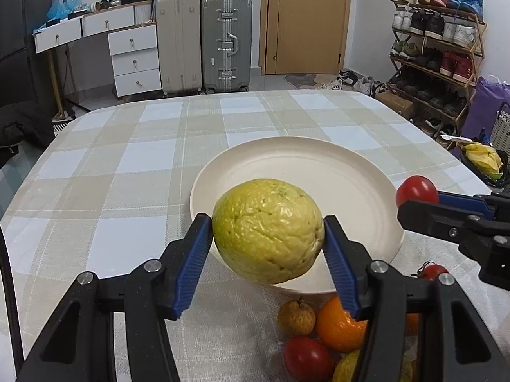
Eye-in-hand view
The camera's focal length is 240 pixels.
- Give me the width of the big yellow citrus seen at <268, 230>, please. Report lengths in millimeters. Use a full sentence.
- The width across the big yellow citrus seen at <268, 230> works out to 51 mm.
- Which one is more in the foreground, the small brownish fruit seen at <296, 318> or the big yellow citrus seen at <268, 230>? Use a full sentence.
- Out of the small brownish fruit seen at <296, 318> and the big yellow citrus seen at <268, 230>, closest to the camera is the big yellow citrus.
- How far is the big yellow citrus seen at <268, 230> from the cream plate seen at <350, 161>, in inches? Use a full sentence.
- Measured in 3D, the distance from the big yellow citrus seen at <268, 230> to the cream plate seen at <350, 161> is 10 in.
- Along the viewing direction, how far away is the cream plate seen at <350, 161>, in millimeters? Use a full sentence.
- The estimated depth of the cream plate seen at <350, 161> from the camera is 318 mm.
